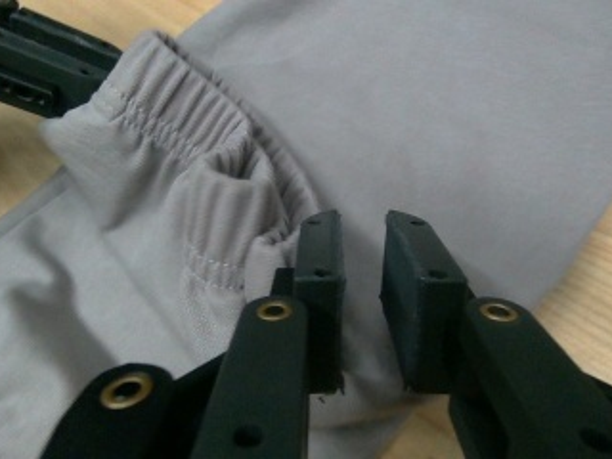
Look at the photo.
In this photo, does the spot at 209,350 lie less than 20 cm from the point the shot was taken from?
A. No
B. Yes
B
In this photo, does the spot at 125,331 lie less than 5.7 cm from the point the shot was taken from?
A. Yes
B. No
B
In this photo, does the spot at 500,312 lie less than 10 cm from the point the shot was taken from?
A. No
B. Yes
B
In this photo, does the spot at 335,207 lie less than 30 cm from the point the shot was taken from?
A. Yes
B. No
A
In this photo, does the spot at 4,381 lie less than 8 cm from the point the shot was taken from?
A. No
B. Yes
A
